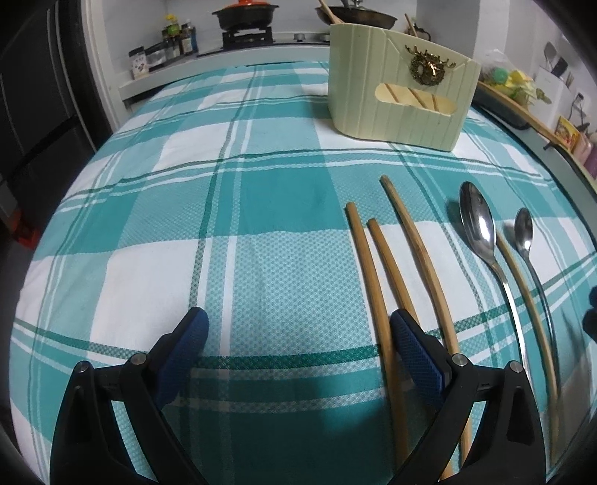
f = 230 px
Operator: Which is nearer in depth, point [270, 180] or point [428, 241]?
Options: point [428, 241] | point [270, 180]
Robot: point [428, 241]
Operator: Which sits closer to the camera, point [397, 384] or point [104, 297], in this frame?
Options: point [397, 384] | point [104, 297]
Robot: point [397, 384]
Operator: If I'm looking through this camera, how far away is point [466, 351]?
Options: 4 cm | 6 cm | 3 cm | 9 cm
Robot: 9 cm
